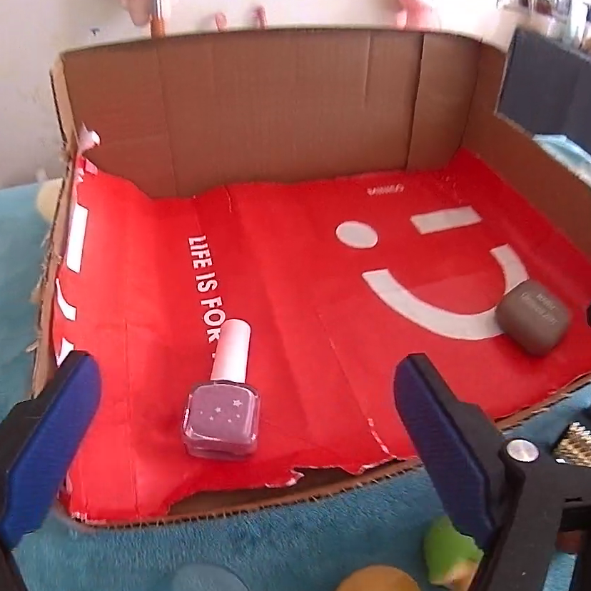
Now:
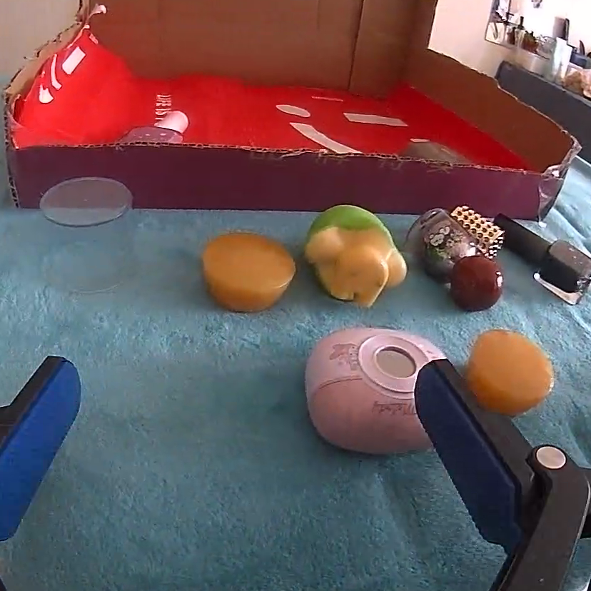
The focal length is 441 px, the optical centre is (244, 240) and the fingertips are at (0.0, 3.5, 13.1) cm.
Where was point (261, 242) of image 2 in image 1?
[386, 581]
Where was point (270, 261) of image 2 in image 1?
out of view
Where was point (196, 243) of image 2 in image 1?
[310, 557]
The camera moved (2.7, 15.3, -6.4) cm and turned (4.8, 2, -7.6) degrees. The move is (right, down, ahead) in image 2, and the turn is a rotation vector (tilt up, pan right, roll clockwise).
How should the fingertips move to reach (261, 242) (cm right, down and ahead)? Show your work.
Same point in image 1: (386, 581)
Lens distortion: too large to triangulate
Depth by eye ≈ 18.6 cm
Right of the camera = (x - centre x) · depth / focal length = (261 - 244) · 18.6 / 441 = 0.7 cm
Down from the camera = (y - centre y) · depth / focal length = (242 - 240) · 18.6 / 441 = 0.1 cm
From the fingertips = (right, down, depth) - fingertips = (0.7, 0.1, 18.6) - (0.0, 3.5, 13.1) = (0.7, -3.4, 5.5) cm
Is that point where the fingertips would close? no
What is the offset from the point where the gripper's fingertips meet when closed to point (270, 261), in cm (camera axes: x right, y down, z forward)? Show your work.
Same point in image 1: out of view, so can't triangulate
Depth by eye ≈ 17.7 cm
Right of the camera = (x - centre x) · depth / focal length = (270 - 244) · 17.7 / 441 = 1.0 cm
Down from the camera = (y - centre y) · depth / focal length = (261 - 240) · 17.7 / 441 = 0.8 cm
From the fingertips = (right, down, depth) - fingertips = (1.0, 0.8, 17.7) - (0.0, 3.5, 13.1) = (1.0, -2.7, 4.6) cm
Is that point where the fingertips would close? no
